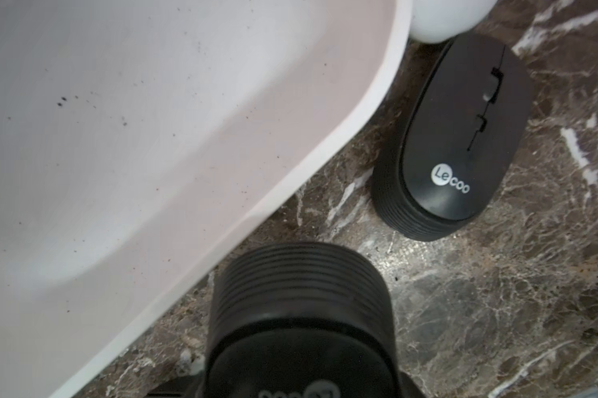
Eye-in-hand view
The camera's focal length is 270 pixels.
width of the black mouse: 5.4 cm.
